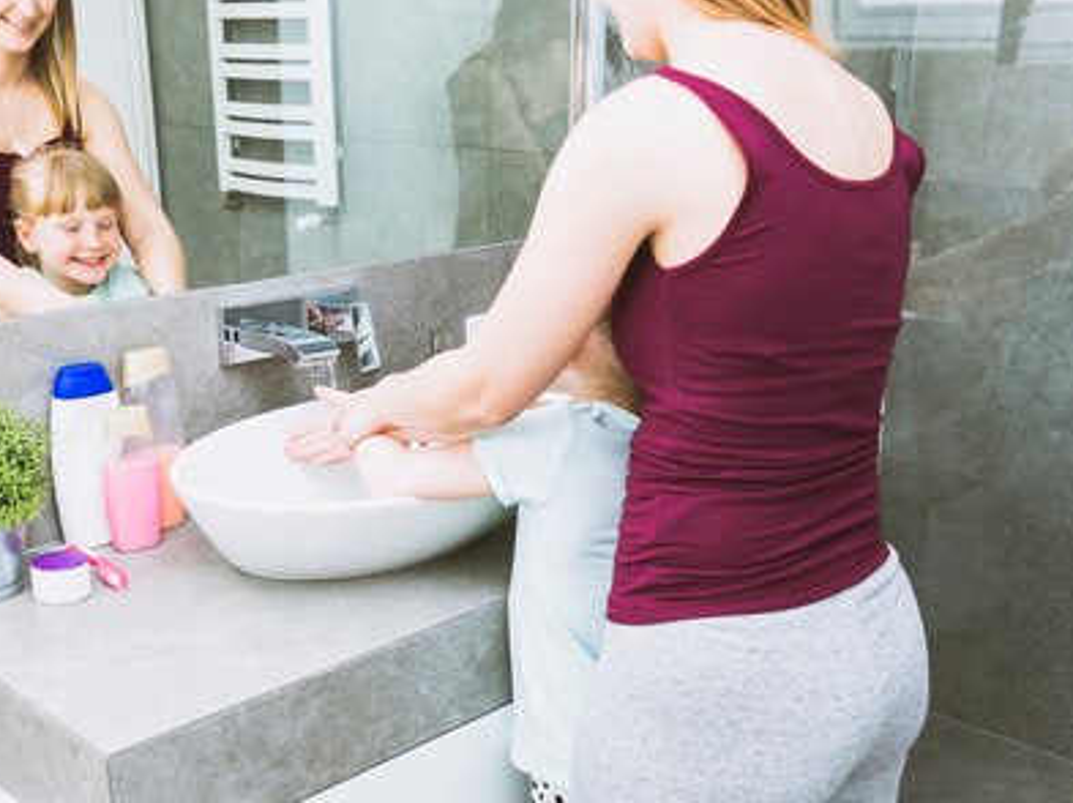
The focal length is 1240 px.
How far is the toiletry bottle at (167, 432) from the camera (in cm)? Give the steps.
Edge pixels: (135, 349), (184, 522)
Actual size ≈ 22.2 cm
Size in pixels = sqrt((184 - 135)^2 + (522 - 349)^2) = 180 px
Distance from the camera = focal length * actual size / size in pixels = 1240 * 22.2 / 180 = 152.9 cm
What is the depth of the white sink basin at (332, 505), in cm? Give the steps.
Edge pixels: (170, 475), (506, 515)
Actual size ≈ 36.5 cm
Size in pixels = sqrt((506 - 170)^2 + (515 - 475)^2) = 338 px
Distance from the camera = focal length * actual size / size in pixels = 1240 * 36.5 / 338 = 133.9 cm
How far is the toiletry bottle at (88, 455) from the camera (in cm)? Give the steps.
Edge pixels: (88, 360), (75, 545)
Actual size ≈ 21.6 cm
Size in pixels = sqrt((88 - 75)^2 + (545 - 360)^2) = 185 px
Distance from the camera = focal length * actual size / size in pixels = 1240 * 21.6 / 185 = 144.8 cm
